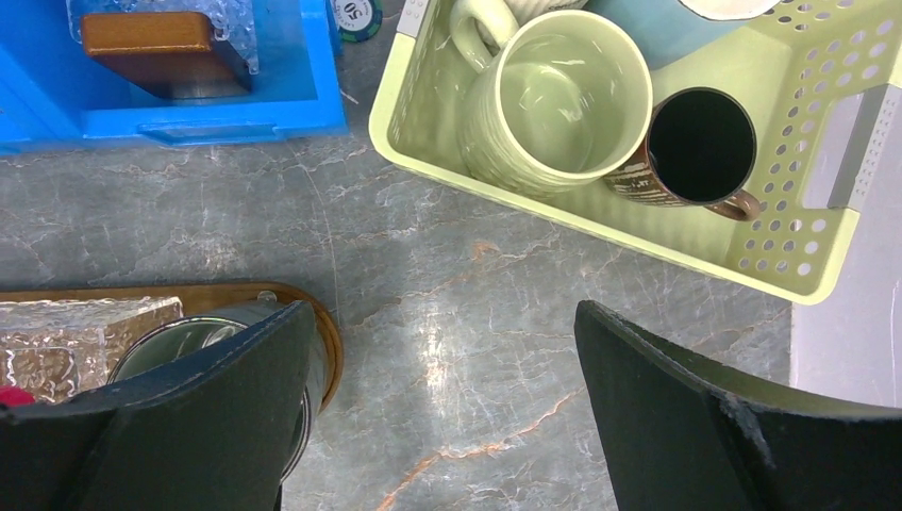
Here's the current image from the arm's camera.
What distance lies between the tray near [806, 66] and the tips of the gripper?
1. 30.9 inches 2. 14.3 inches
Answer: 2
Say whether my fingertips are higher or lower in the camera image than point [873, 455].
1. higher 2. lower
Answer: 1
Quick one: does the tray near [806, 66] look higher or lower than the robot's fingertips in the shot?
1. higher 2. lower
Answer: 1
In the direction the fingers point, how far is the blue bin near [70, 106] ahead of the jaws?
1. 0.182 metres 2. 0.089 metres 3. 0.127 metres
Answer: 3
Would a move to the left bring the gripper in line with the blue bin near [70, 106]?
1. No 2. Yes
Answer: 2
